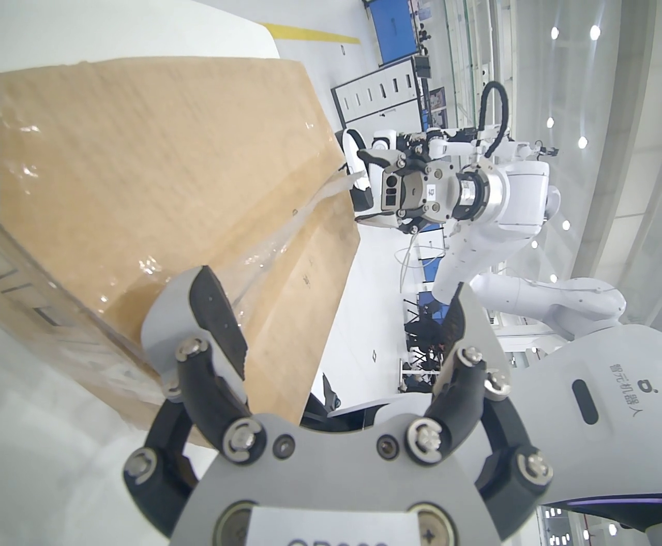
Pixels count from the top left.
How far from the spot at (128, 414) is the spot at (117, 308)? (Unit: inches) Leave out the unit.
7
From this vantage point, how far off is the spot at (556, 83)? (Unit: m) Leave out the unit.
4.33
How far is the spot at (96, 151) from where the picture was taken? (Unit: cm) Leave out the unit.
8
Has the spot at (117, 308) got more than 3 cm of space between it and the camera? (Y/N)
Y
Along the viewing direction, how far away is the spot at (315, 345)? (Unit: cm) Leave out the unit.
23
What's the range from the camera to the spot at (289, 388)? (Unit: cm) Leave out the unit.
18
